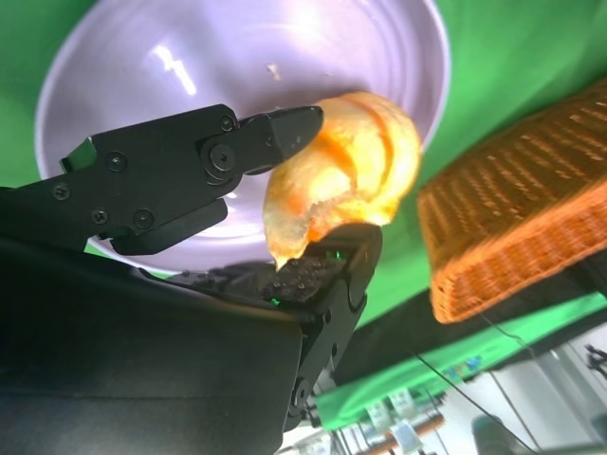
<question>The spot at (166, 50) is how far from the camera in metres? Use a full sentence.</question>
<answer>Relative to the camera, the spot at (166, 50) sits at a depth of 0.142 meters.</answer>
<question>The spot at (445, 221) is how far from the camera in metres? Use a full sentence.</question>
<answer>Relative to the camera, the spot at (445, 221) sits at a depth of 0.268 meters.</answer>
<question>The spot at (72, 368) is how far from the camera in metres? Use a full sentence.</question>
<answer>Relative to the camera, the spot at (72, 368) sits at a depth of 0.061 meters.</answer>
<question>The spot at (529, 24) is how far from the camera in metres? Use a full sentence.</question>
<answer>Relative to the camera, the spot at (529, 24) sits at a depth of 0.210 meters.</answer>
<question>The spot at (387, 373) is how far from the camera in metres? Use a full sentence.</question>
<answer>Relative to the camera, the spot at (387, 373) sits at a depth of 0.811 meters.</answer>
